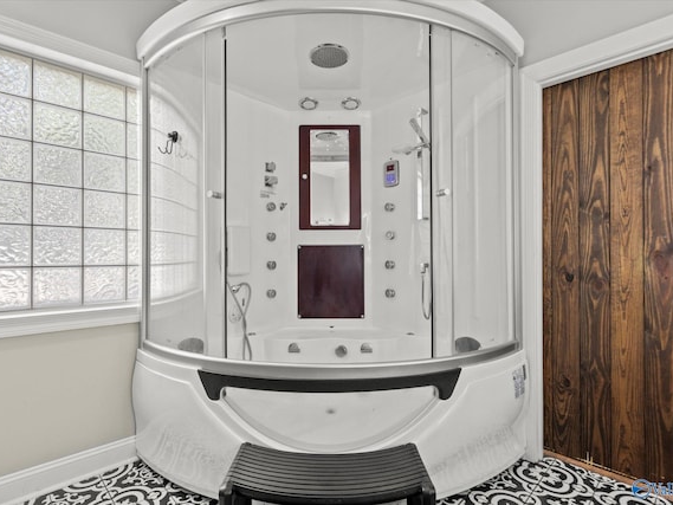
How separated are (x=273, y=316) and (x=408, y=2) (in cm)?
171

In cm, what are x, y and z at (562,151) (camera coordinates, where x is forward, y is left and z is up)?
(220, -116, 52)

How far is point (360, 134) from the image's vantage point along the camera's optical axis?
8.37ft

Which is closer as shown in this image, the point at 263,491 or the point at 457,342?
the point at 263,491

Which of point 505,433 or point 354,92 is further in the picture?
point 354,92

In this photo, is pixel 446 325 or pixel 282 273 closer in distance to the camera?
pixel 446 325

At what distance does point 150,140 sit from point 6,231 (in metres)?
0.79

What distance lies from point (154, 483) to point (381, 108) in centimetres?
229

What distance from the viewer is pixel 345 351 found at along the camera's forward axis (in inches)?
93.6

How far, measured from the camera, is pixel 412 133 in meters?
2.24

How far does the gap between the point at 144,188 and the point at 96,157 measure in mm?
308

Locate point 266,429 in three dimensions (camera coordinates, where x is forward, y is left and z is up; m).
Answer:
(1.73, 0.29, -0.73)

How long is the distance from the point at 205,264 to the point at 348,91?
1.33 meters

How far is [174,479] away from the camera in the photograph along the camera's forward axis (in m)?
1.87

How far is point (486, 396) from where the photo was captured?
188cm

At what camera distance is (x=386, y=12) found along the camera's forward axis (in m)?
1.82

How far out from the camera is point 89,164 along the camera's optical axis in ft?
7.18

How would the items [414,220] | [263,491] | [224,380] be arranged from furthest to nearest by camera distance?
[414,220] > [224,380] > [263,491]

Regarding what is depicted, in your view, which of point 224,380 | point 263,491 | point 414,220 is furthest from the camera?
point 414,220

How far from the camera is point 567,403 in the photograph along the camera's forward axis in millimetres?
2219

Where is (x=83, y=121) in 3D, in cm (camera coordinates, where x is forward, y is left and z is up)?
(217, 132, 69)

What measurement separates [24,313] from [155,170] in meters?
0.90

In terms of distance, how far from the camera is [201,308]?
1908 millimetres
